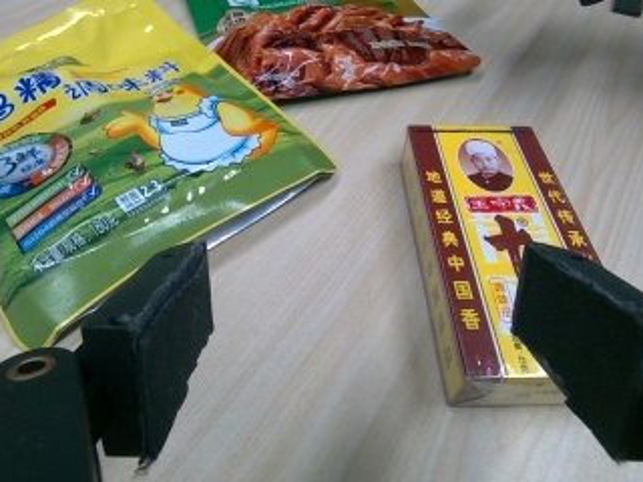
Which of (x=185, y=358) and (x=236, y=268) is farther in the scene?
(x=236, y=268)

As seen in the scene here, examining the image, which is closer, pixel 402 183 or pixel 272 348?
pixel 272 348

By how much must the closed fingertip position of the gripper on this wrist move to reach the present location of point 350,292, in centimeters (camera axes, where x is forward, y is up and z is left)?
(5.7, -1.2, -0.1)

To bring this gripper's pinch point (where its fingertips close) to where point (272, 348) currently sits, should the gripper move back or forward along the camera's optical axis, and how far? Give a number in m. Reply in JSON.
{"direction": "forward", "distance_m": 0.041}

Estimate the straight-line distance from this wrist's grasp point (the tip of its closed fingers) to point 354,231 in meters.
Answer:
0.077

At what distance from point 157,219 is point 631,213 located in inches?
8.29

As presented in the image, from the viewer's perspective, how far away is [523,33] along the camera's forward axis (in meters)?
0.307

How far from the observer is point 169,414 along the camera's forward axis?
74 millimetres

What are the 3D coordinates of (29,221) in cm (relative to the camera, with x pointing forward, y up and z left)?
(16.1, 0.7, 10.8)

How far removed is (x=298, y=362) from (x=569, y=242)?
0.107 metres

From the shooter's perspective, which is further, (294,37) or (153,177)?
(294,37)

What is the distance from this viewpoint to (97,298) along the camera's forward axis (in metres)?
0.150

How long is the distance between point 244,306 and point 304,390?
0.130 feet

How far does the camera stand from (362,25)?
0.933 ft

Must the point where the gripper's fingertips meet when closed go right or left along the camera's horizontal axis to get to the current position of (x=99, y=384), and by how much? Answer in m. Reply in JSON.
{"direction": "left", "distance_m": 0.043}

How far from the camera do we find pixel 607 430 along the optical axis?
0.069m

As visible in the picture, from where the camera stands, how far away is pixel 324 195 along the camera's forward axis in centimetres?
20.2

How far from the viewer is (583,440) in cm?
13.9

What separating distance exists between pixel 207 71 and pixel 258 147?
0.255 ft

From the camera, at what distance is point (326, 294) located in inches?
6.67

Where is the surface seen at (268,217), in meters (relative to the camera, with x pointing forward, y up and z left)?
(0.193, 0.010, 0.023)

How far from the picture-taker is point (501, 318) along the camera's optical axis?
13.7cm

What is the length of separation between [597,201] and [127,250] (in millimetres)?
209

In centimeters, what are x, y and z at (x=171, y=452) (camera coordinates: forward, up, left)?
(13.3, -6.5, 4.6)

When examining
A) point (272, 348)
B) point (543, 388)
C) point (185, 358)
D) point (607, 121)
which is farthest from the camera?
point (607, 121)

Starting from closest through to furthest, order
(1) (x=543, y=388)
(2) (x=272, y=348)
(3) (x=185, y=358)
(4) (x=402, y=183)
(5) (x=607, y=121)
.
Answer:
(3) (x=185, y=358) < (1) (x=543, y=388) < (2) (x=272, y=348) < (4) (x=402, y=183) < (5) (x=607, y=121)

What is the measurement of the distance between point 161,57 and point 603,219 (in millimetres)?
247
